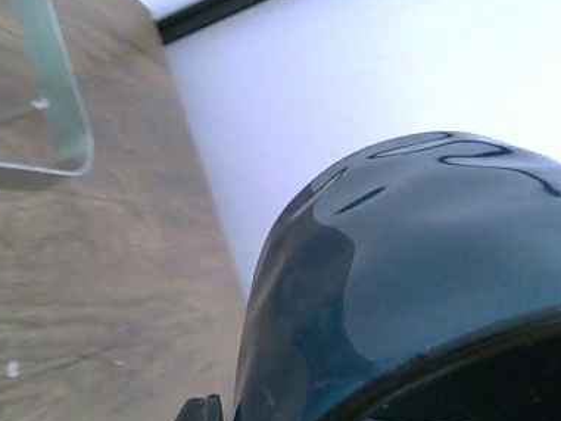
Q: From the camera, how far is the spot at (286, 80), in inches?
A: 31 inches.
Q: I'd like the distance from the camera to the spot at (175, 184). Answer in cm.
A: 63 centimetres.
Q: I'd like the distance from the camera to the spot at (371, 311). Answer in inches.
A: 3 inches.
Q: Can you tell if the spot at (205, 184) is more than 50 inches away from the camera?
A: Nope.
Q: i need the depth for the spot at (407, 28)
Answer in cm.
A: 76 centimetres.
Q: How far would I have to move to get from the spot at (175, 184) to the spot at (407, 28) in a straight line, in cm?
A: 37 centimetres.
